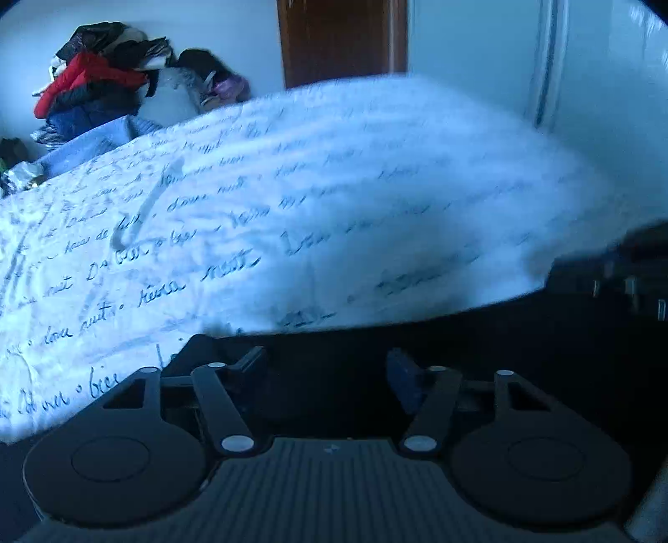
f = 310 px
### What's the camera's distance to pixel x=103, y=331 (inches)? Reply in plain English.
Depth: 7.5 inches.

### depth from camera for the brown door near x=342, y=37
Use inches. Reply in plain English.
Close to 73.6 inches.

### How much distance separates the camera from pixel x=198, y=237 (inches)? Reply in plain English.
Depth: 10.1 inches.

